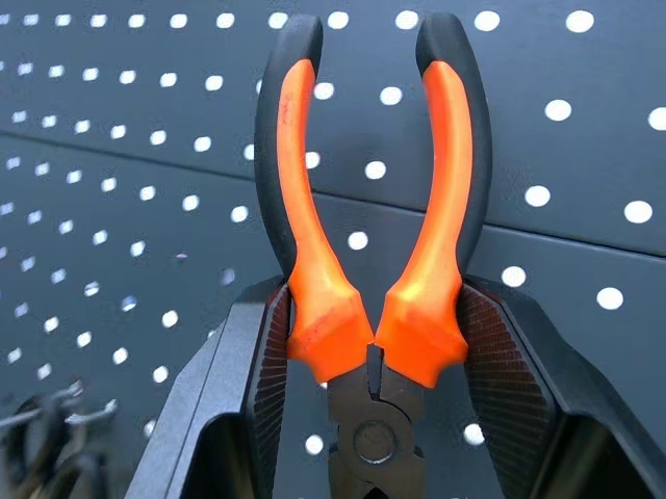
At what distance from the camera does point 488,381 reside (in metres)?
0.078

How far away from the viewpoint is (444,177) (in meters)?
0.090

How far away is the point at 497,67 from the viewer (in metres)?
0.127

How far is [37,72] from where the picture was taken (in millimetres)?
199

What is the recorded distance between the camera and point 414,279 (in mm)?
86

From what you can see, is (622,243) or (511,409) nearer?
(511,409)

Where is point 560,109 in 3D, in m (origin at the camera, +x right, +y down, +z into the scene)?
(0.070, -0.042, 0.122)

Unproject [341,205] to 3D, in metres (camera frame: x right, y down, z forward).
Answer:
(0.005, -0.015, 0.141)

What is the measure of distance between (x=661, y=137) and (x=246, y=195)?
13.1 centimetres

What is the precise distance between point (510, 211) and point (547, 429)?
77 millimetres

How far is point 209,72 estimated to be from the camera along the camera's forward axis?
0.165 meters

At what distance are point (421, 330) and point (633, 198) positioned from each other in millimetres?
80

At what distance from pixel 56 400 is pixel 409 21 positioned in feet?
0.662

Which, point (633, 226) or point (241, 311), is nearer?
point (241, 311)

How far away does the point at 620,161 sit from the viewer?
4.58 inches

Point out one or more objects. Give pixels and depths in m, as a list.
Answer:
- pliers (426, 281): 0.085 m

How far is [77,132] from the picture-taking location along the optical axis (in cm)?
18.5

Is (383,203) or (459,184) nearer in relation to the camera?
(459,184)
